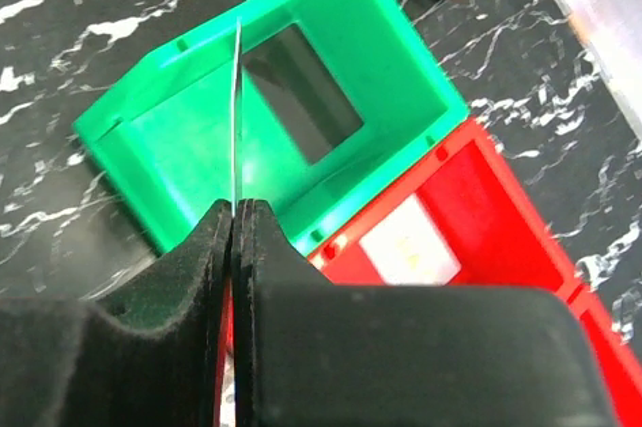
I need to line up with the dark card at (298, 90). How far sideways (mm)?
34 mm right, roughly.
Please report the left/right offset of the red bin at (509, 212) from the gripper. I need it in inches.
Around 6.0 in right.
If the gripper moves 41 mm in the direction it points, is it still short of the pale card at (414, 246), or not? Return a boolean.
True
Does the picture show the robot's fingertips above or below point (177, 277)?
In the picture, the robot's fingertips are above point (177, 277).
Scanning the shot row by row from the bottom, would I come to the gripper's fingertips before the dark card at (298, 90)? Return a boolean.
True.
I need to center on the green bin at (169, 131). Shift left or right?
Left!
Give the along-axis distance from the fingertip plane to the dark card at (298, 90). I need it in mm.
Approx. 175 mm.
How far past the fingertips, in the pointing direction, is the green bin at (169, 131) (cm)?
13.3 cm in the pointing direction.
